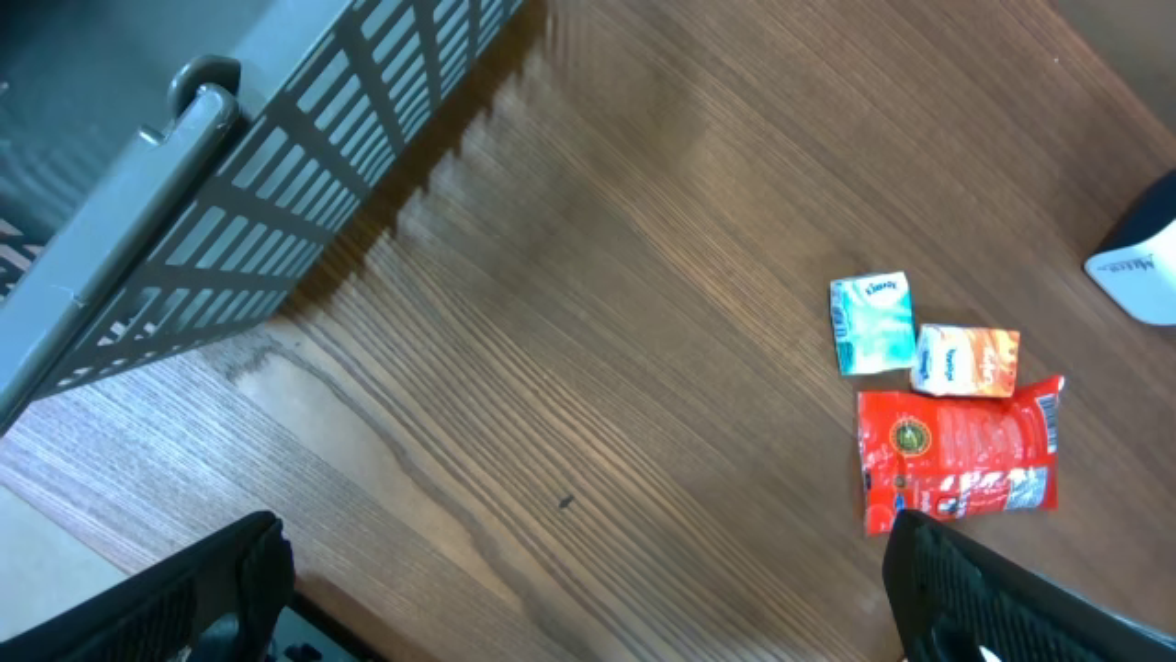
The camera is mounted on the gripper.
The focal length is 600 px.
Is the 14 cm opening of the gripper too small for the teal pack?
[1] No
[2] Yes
[1]
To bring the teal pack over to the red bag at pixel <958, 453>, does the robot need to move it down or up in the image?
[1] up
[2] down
[2]
